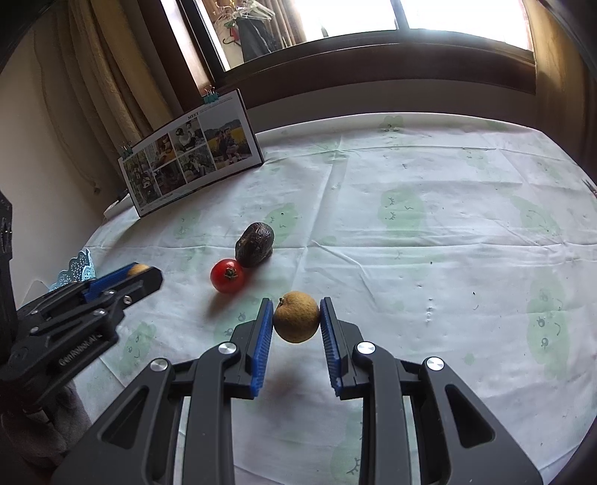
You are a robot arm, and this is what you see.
Prompt: Depth of the surface at (x=131, y=196) from the viewer in cm? Return JSON.
Response: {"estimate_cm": 38.6}

Prompt: between the surface at (x=257, y=252) and the surface at (x=323, y=76) which is further from camera
Return JSON.
Response: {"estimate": "surface at (x=323, y=76)"}

Prompt: i need the depth for the surface at (x=147, y=89)
[cm] Return JSON.
Response: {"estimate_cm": 56.1}

Prompt: How far does the surface at (x=323, y=76) sit from the surface at (x=147, y=89) in cm? Return JSON.
Response: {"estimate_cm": 63.1}

Prompt: How far is the surface at (x=152, y=164) from where the picture was taken in cm? Return JSON.
Response: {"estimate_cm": 36.0}

Prompt: Say the depth of the surface at (x=100, y=238). [cm] Return JSON.
Response: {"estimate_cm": 44.3}

Prompt: I'm checking: the surface at (x=121, y=223) further than 99 cm from the camera? Return JSON.
Response: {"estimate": false}

